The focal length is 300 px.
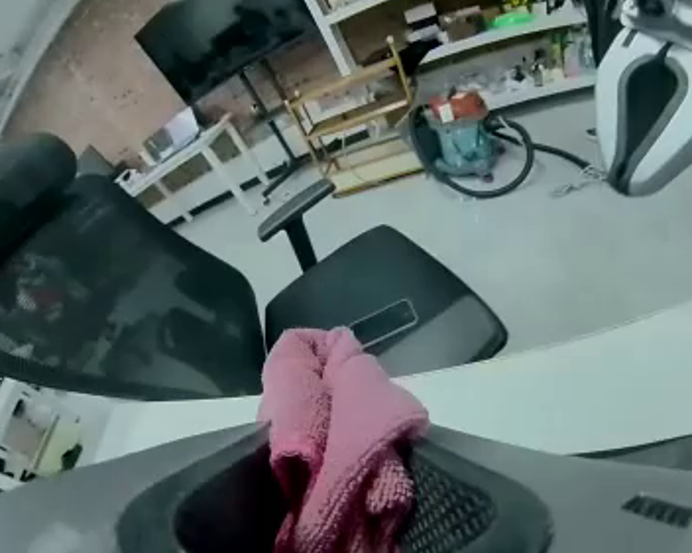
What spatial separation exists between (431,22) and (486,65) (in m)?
0.543

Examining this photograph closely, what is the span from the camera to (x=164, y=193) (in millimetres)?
2917

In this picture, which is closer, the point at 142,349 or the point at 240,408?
the point at 240,408

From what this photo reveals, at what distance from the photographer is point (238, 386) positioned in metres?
0.475

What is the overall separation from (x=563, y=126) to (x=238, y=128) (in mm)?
2564

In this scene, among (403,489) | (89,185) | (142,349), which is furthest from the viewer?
(89,185)

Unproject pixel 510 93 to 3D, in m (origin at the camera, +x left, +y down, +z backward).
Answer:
(-1.108, -1.215, -1.682)

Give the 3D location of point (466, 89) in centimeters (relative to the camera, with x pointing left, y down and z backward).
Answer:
(-87.7, -133.1, -186.0)

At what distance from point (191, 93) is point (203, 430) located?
2.583 m

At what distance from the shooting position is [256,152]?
2.656m

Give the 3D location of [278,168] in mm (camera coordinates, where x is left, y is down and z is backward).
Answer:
(656, -1065, -2767)

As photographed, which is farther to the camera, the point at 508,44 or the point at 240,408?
the point at 508,44

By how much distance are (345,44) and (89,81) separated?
8.427 feet

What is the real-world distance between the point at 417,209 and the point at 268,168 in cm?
180.4

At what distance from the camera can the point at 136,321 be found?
0.374 m

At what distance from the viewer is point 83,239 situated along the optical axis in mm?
378

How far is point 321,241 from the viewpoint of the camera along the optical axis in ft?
5.844

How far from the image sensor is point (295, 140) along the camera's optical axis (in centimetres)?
251.3

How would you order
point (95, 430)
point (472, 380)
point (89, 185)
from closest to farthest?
point (472, 380) → point (89, 185) → point (95, 430)

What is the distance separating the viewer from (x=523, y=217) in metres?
1.251

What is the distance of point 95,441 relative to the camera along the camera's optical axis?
1.420 metres

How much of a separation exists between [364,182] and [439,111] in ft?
2.098

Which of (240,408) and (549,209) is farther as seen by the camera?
(549,209)
